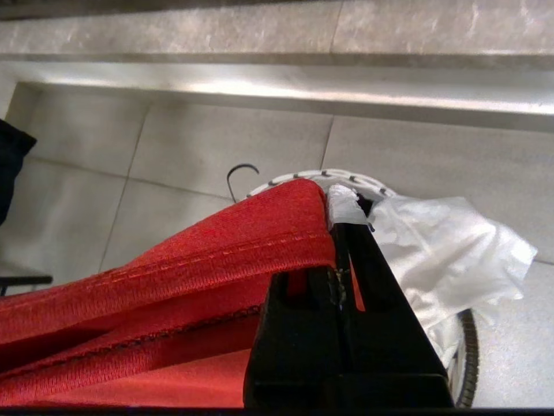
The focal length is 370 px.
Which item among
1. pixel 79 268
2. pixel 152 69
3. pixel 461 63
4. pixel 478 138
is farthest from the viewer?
pixel 79 268

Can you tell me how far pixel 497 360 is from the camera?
25.11 inches

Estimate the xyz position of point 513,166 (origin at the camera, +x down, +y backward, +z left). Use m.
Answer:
(-0.079, -0.680, -0.446)

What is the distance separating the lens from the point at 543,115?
2.032ft

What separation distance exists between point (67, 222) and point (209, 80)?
71.1 centimetres

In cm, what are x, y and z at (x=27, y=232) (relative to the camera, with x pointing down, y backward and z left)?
(8.5, -131.9, 86.5)

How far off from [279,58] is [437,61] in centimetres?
26.1

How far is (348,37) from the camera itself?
0.57 m

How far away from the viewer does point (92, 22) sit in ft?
2.87

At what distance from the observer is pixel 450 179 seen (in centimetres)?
72.4

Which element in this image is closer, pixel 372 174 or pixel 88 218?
pixel 372 174

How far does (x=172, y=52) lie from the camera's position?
0.75 m

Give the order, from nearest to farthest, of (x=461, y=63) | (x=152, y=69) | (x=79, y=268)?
1. (x=461, y=63)
2. (x=152, y=69)
3. (x=79, y=268)

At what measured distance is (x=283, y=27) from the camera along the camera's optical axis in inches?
24.61

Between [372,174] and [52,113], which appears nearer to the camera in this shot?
[372,174]

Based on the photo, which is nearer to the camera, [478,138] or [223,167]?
[478,138]

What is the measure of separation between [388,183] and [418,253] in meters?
0.42

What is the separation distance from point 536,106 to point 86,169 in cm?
121.7

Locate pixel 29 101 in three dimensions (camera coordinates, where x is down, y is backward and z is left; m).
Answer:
(-0.383, -1.366, 0.890)

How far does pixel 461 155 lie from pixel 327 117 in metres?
0.29

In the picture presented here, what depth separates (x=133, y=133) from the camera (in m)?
1.15

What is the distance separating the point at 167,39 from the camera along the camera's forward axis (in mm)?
757

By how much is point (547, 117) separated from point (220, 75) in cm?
64.2
